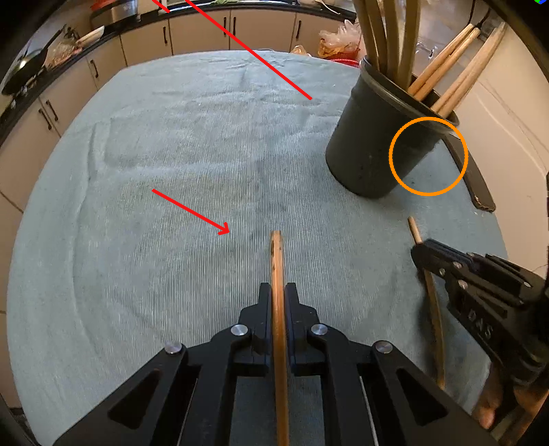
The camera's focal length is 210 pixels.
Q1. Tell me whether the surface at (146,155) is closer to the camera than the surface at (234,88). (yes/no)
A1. Yes

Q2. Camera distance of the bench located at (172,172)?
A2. 15.2 centimeters

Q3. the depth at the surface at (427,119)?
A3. 8.2 centimeters

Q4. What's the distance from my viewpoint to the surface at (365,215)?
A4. 16.0 centimeters

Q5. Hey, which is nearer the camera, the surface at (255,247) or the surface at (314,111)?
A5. The surface at (255,247)

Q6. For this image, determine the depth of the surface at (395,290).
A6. 13.8 centimeters

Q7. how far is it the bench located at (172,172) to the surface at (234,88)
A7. 14.9 centimeters

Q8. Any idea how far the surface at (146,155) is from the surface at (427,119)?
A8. 21.8 centimeters

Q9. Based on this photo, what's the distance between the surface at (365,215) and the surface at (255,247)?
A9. 9.2 centimeters

